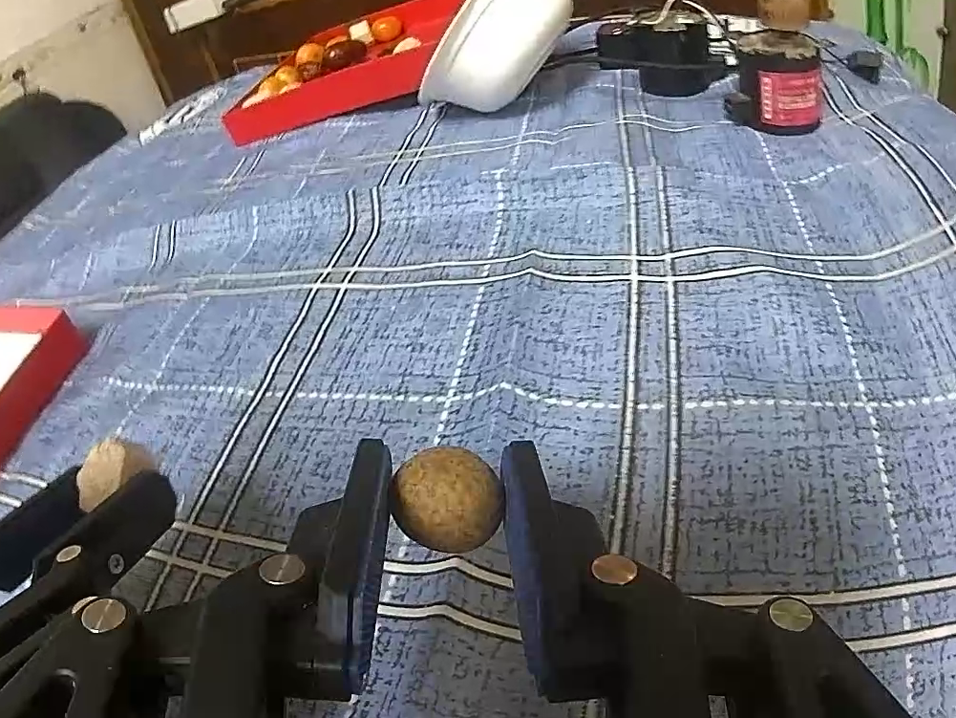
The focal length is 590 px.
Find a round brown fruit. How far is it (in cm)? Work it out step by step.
Location: (446, 500)
Edges: (446, 553), (449, 446)
Apparent span = sqrt((449 - 446)^2 + (553 - 446)^2) = 107 px
Physical span: about 2.0 cm
Depth = focal length * physical span / apparent span = 590 * 2.0 / 107 = 11.0 cm
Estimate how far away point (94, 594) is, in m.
0.102
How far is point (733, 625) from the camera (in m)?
0.066
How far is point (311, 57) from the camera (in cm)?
58.9
